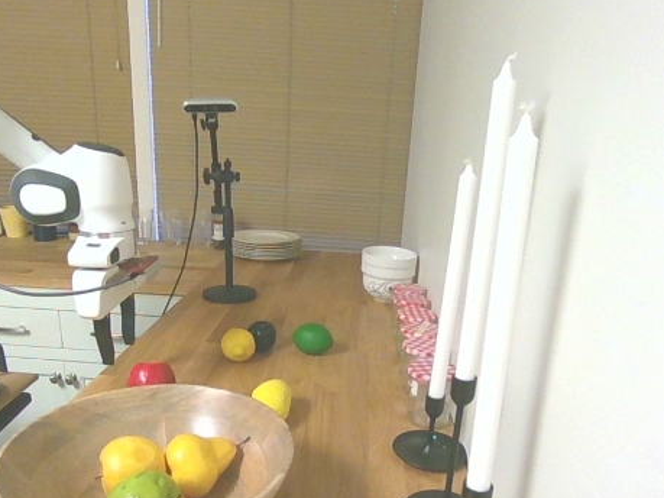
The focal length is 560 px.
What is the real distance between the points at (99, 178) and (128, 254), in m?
0.123
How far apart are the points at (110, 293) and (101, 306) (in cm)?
3.8
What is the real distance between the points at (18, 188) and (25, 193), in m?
0.012
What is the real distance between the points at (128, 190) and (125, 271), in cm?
14.6
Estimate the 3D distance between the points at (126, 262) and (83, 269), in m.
0.086
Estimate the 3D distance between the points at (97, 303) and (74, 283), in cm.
4.5
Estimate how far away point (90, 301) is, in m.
0.852
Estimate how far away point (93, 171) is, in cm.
84.4
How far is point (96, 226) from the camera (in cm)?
87.1
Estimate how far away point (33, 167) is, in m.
0.846
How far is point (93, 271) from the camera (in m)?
0.851
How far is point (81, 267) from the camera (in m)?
0.848
